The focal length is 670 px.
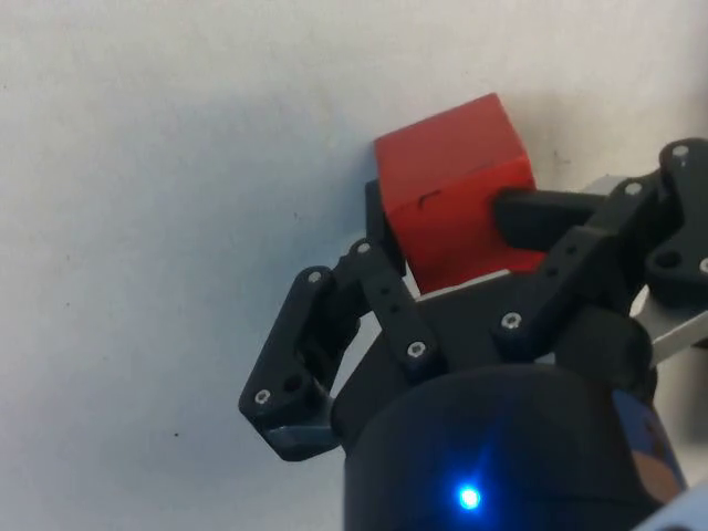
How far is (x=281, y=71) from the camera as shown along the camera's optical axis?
24.5 cm

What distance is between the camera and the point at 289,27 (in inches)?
9.26

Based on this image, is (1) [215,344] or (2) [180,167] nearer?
(2) [180,167]

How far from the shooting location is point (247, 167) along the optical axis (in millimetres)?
268

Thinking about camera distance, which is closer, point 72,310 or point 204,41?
point 204,41

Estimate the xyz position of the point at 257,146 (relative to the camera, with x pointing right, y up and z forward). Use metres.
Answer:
(-0.039, 0.051, 0.262)

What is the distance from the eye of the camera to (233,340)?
0.325 meters

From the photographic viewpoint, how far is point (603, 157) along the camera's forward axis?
271 mm

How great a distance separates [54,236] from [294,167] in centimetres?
10.7

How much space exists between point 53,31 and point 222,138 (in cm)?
6.7

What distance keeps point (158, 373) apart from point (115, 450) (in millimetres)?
68

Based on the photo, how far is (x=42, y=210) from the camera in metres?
0.277

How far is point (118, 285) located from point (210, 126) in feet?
0.300

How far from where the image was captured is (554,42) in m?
0.242

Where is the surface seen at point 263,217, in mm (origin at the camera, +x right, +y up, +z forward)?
(-39, 25, 283)

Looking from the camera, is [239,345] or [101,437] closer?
[239,345]

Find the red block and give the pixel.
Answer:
(453, 188)

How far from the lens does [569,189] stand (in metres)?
0.280
